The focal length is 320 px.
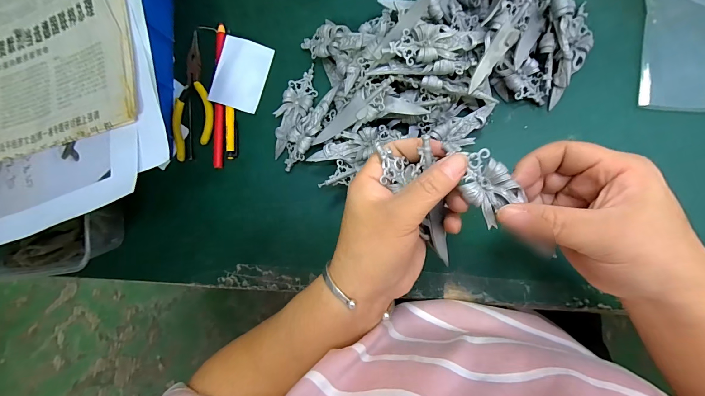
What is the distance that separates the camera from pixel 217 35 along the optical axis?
0.344 metres

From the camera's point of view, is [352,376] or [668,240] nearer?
[668,240]

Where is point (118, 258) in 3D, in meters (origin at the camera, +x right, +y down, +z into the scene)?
(-0.259, 0.067, 0.349)

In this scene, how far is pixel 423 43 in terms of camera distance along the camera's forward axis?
0.864 feet

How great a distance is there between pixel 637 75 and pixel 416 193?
26.4cm

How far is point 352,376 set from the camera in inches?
8.07

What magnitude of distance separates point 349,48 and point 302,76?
0.195 feet

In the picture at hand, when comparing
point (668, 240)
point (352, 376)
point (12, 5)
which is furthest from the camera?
point (12, 5)

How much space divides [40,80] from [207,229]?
187 mm

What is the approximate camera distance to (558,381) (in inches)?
7.48

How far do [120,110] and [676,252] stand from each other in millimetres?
374

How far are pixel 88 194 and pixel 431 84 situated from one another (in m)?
0.292

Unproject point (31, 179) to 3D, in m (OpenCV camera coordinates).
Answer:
(-0.273, -0.016, 0.270)

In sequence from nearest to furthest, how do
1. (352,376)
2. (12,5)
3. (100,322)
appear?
(352,376)
(12,5)
(100,322)

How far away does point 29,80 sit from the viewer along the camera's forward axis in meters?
0.270

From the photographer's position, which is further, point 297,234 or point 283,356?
point 297,234

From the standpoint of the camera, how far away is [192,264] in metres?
0.341

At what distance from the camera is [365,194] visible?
209mm

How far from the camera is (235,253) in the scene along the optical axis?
1.100 ft

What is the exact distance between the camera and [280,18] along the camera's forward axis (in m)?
0.345

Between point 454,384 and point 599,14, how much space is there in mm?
352

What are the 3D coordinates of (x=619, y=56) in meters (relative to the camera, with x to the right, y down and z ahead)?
(0.246, -0.130, 0.291)

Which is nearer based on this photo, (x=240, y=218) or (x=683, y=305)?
(x=683, y=305)
